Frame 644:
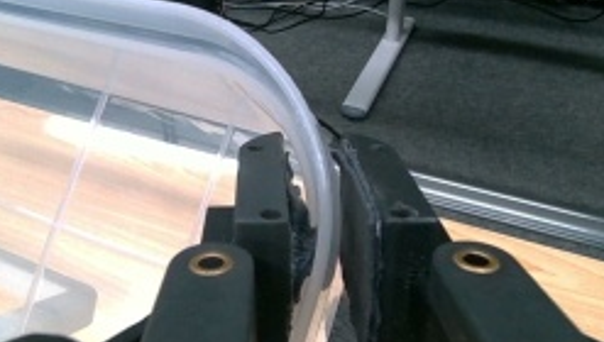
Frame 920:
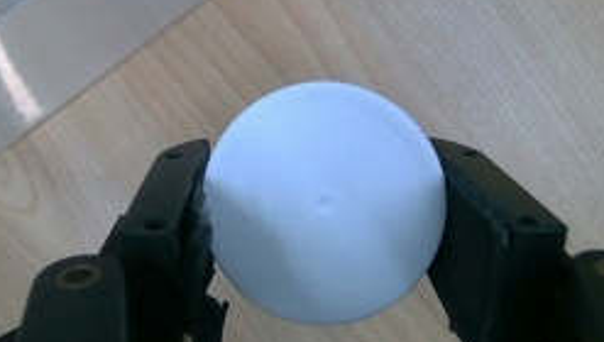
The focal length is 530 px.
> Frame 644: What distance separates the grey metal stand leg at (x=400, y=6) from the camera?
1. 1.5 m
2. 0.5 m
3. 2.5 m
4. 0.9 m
1
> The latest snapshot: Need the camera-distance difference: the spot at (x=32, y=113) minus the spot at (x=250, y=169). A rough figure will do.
0.1 m
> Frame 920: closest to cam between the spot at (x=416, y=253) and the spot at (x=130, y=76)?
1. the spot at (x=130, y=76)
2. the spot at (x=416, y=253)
2
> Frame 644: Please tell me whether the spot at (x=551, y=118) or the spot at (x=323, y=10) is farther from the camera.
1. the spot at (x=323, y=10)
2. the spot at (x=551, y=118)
1
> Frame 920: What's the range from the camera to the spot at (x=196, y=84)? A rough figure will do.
0.2 m
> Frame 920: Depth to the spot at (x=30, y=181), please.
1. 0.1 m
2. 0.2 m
2
